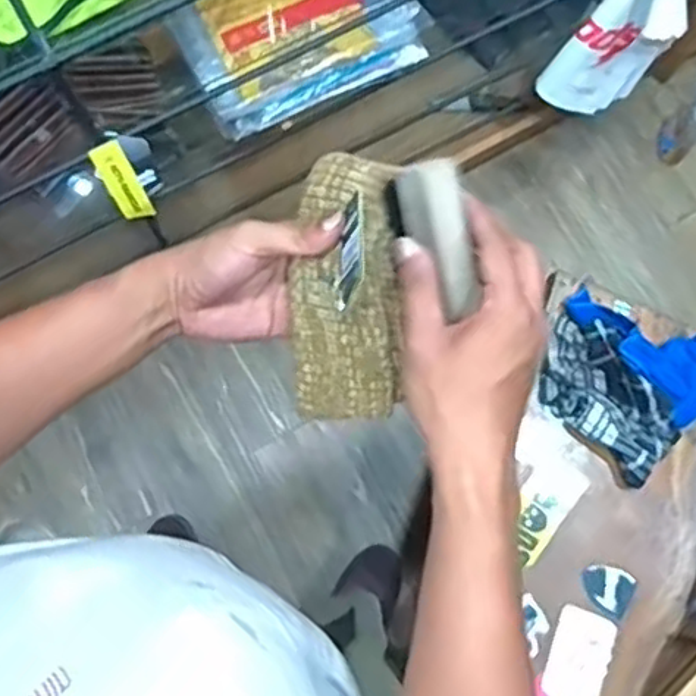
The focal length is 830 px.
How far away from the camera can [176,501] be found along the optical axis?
1.502 meters

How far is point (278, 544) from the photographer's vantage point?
1492 millimetres

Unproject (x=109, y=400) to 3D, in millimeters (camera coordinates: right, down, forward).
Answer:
(-427, 89, 1493)

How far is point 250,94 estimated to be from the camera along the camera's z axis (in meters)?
0.979

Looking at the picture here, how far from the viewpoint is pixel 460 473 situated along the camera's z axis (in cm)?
43.8

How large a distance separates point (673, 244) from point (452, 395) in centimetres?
131.1

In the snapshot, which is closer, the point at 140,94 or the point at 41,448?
the point at 140,94

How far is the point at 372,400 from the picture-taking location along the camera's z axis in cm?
55.4

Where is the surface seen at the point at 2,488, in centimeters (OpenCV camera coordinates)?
(-58.4, 23.2, 142.0)

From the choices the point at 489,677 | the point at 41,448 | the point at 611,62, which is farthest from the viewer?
the point at 41,448

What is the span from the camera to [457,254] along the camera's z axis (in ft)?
1.580

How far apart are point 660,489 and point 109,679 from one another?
2.821 feet

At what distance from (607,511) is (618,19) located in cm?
71.9

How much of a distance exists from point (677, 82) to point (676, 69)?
28 mm

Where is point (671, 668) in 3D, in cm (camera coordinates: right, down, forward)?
(51.8, 50.9, 137.6)

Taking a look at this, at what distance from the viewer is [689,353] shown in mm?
1064

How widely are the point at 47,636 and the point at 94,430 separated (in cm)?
116.1

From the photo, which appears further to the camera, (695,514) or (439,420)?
(695,514)

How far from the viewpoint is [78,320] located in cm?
50.9

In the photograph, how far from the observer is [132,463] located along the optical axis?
1497mm

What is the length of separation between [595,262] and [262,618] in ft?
3.862

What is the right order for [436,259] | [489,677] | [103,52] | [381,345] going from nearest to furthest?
1. [489,677]
2. [436,259]
3. [381,345]
4. [103,52]

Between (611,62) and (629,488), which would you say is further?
(611,62)
